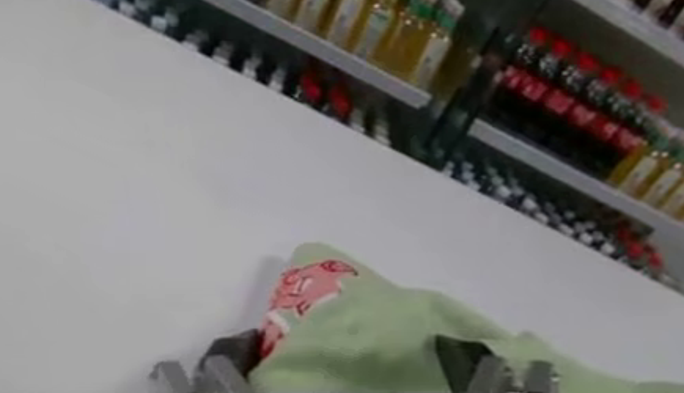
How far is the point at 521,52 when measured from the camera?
1227 mm

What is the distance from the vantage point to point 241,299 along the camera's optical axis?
0.865 feet

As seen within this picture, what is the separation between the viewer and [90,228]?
0.826 ft

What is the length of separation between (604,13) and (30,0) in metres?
1.161

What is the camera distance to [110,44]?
42.0cm

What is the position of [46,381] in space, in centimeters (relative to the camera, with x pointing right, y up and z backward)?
(-10.9, -6.8, -18.2)

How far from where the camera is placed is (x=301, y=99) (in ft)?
4.142

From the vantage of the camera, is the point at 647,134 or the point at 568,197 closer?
the point at 647,134

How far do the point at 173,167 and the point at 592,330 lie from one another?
351 mm

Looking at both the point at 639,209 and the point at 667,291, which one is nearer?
the point at 667,291

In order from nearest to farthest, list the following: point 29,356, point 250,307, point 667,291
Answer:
1. point 29,356
2. point 250,307
3. point 667,291

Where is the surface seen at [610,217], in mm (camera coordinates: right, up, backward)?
(811, -66, -1587)

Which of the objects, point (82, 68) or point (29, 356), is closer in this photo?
point (29, 356)

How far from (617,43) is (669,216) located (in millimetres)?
506

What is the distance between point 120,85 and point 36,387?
0.255 metres

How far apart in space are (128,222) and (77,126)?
8.8cm

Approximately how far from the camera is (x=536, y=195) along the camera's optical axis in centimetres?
157.4

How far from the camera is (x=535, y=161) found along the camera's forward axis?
52.36 inches

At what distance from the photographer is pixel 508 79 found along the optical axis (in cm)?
124.0

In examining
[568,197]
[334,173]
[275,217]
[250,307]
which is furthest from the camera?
[568,197]

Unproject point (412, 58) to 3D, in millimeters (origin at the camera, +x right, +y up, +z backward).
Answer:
(162, 317, -1222)

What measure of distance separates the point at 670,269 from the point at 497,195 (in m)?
0.721

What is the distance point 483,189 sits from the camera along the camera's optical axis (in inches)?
56.77
